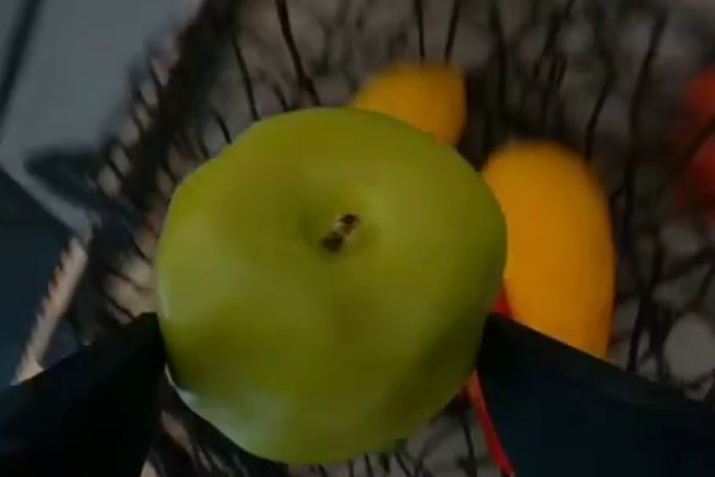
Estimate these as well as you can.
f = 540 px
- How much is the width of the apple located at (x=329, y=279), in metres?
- around 0.061 metres
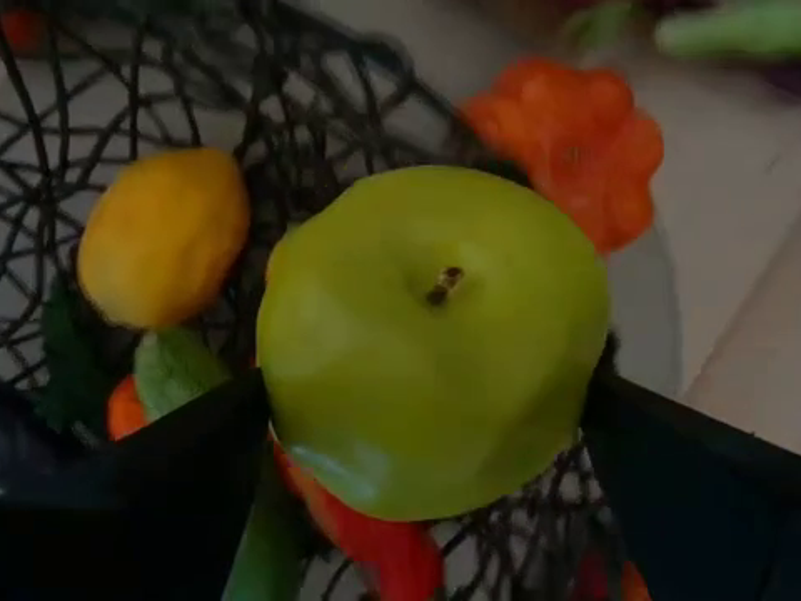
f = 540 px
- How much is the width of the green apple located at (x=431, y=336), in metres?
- around 0.064 metres
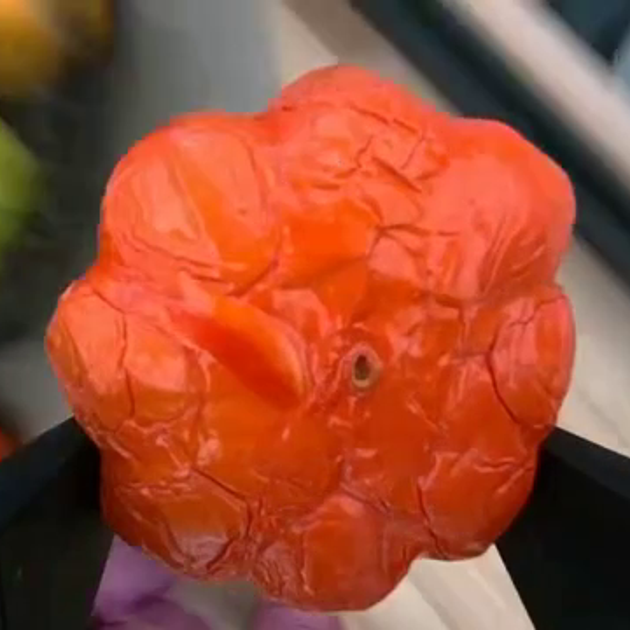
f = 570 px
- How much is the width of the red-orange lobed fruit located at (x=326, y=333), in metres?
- around 0.066 metres
